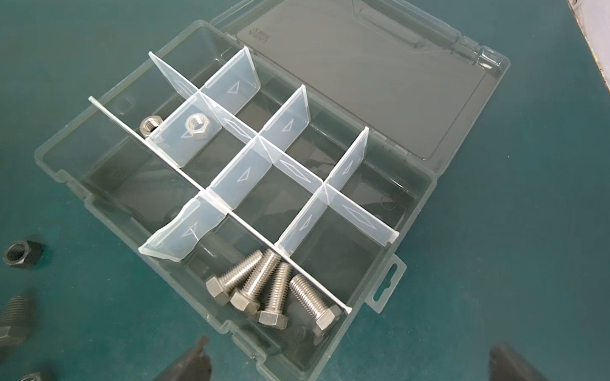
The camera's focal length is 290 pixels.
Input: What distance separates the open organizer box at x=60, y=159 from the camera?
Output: roughly 0.30 meters
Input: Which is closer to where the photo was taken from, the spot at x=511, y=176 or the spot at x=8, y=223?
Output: the spot at x=511, y=176
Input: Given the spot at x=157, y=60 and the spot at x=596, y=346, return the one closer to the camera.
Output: the spot at x=596, y=346
